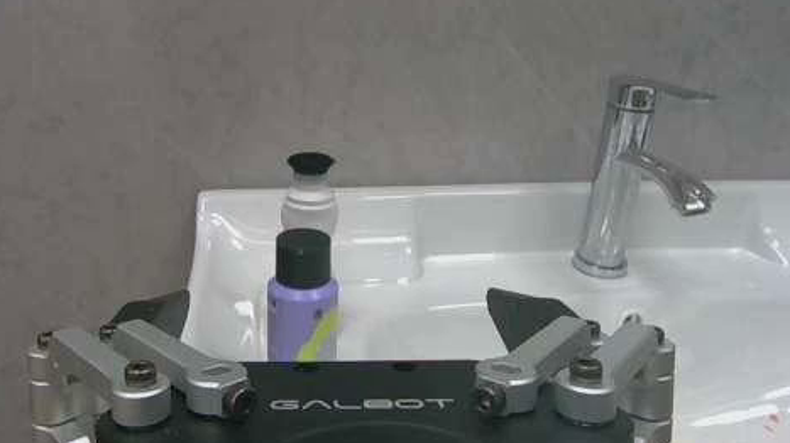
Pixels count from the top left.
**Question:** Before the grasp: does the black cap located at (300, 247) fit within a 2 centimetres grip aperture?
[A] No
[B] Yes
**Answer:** A

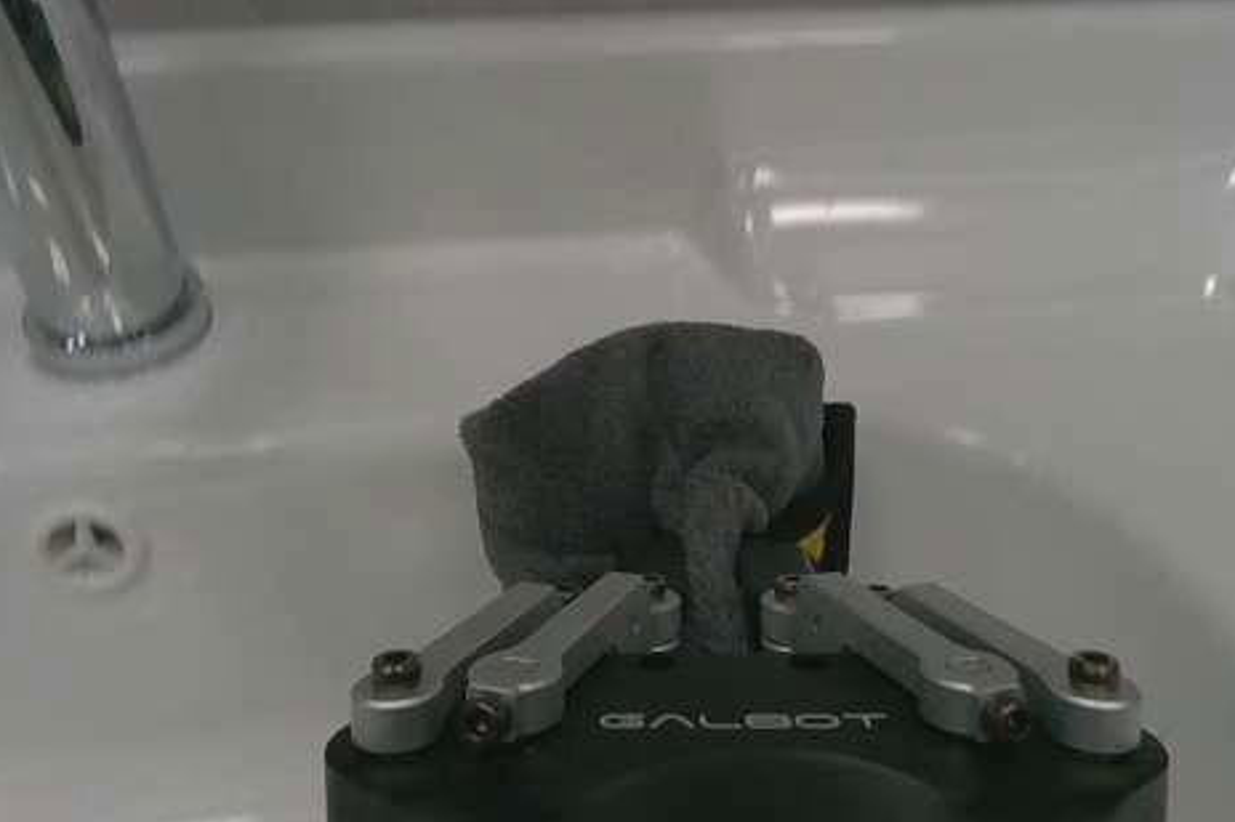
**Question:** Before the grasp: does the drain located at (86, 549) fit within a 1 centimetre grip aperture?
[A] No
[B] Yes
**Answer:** A

